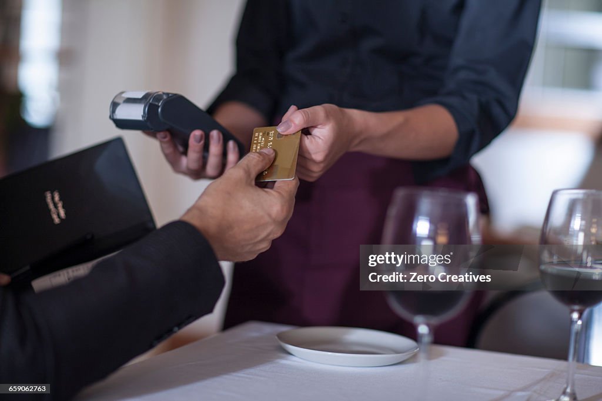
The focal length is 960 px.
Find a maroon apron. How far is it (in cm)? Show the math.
Position in the image: (333, 254)
Edge pixels: (226, 326), (470, 167)
Span in pixels = √((470 - 226)² + (326 - 167)²) = 291 px
Actual span ≈ 46.7 cm
Depth = focal length · actual span / span in pixels = 960 · 46.7 / 291 = 154.1 cm
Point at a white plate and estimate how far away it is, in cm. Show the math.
Position in the image: (347, 346)
Edge pixels: (278, 340), (417, 351)
Span in pixels = √((417 - 278)² + (351 - 340)²) = 139 px
Actual span ≈ 16.9 cm
Depth = focal length · actual span / span in pixels = 960 · 16.9 / 139 = 116.7 cm
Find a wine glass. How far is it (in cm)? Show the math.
Position in the image: (426, 233)
Edge pixels: (422, 365), (434, 189)
Span in pixels = √((434 - 422)² + (365 - 189)²) = 176 px
Actual span ≈ 18.0 cm
Depth = focal length · actual span / span in pixels = 960 · 18.0 / 176 = 98.2 cm
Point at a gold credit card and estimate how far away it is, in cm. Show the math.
Position in the image: (281, 152)
Edge pixels: (268, 126), (286, 179)
Span in pixels = √((286 - 268)² + (179 - 126)²) = 56 px
Actual span ≈ 6.4 cm
Depth = focal length · actual span / span in pixels = 960 · 6.4 / 56 = 109.7 cm
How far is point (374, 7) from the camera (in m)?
1.529
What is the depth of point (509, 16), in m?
1.476
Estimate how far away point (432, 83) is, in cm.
157.2
